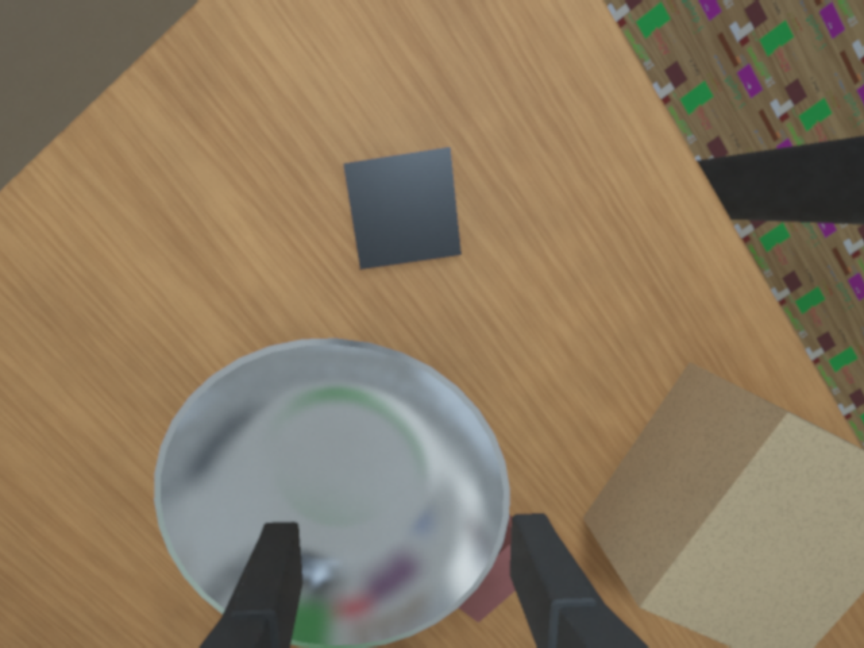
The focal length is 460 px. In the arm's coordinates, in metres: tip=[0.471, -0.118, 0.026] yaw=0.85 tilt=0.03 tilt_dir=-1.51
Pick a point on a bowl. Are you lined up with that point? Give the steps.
Bowl: pixel (348, 481)
Where the gripper would land: (396, 385)
Gap right in the image ≈ -0.028 m
Gap up in the image ≈ -0.061 m
Image right, in the arm's axes = (cos(yaw), sin(yaw)) = (cos(0.85), sin(0.85)) = (0.660, 0.751)
Image up, in the arm's axes = (-sin(yaw), cos(yaw)) = (-0.751, 0.660)
Move = gap right · image right + gap up · image up = -0.028 · (0.660, 0.751) + (-0.061) · (-0.751, 0.660) = (0.027, -0.061) m
New position = tip + move = (0.471, -0.118) + (0.027, -0.061) = (0.498, -0.179) m
Length of the move = √(0.027² + (-0.061)²) = 0.067 m
Lined up (within 0.02 m)? 0.067 ≥ 0.02, so no
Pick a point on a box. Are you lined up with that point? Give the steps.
Box: pixel (751, 517)
Where the gripper would land: (396, 385)
Gap right in the image ≈ 0.147 m
Gap up in the image ≈ -0.043 m
Image right, in the arm's axes = (cos(yaw), sin(yaw)) = (cos(0.85), sin(0.85)) = (0.660, 0.751)
Image up, in the arm's axes = (-sin(yaw), cos(yaw)) = (-0.751, 0.660)
Move = gap right · image right + gap up · image up = 0.147 · (0.660, 0.751) + (-0.043) · (-0.751, 0.660) = (0.129, 0.082) m
New position = tip + move = (0.471, -0.118) + (0.129, 0.082) = (0.600, -0.036) m
Length of the move = √(0.129² + 0.082²) = 0.153 m
Lined up (within 0.02 m)? 0.153 ≥ 0.02, so no
